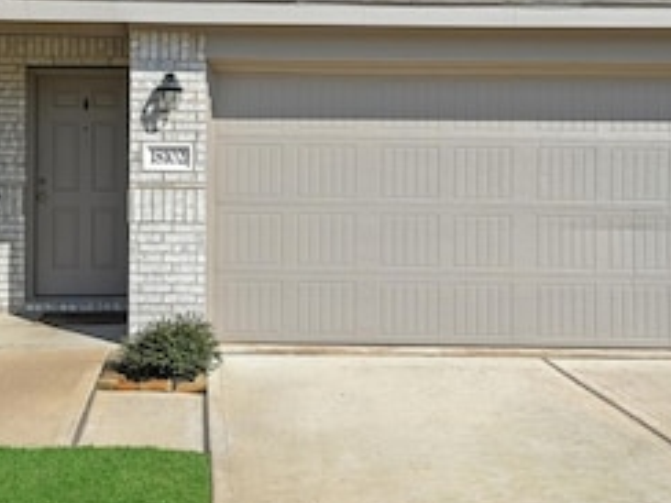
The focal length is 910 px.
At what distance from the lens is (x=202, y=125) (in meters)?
7.46

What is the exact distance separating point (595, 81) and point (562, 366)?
2.46 metres

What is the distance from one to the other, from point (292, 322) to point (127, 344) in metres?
1.66

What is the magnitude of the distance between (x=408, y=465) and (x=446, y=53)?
391 centimetres

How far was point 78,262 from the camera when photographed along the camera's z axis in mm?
9343

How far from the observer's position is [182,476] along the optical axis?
472cm

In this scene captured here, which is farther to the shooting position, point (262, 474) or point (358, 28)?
point (358, 28)

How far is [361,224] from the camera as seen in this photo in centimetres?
803

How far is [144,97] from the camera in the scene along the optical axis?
7.37 metres

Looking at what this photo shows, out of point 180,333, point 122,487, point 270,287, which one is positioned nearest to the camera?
point 122,487

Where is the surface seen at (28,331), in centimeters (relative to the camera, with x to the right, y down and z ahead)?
(-285, 74, 824)

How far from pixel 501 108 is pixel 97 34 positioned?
3.70m

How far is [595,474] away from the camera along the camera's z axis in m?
5.20

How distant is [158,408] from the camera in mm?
6053

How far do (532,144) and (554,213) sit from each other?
62cm

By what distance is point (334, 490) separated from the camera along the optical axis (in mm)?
4742

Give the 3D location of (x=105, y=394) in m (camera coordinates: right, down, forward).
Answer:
(-1.62, 1.00, 6.30)

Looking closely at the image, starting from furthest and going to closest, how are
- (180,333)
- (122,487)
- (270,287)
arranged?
(270,287) → (180,333) → (122,487)

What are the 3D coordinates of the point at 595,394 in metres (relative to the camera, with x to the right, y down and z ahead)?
(1.81, 1.01, 6.89)

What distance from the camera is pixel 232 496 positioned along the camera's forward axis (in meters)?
4.57

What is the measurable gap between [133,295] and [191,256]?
58 centimetres

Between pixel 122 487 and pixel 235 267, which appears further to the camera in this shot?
pixel 235 267

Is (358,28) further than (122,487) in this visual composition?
Yes
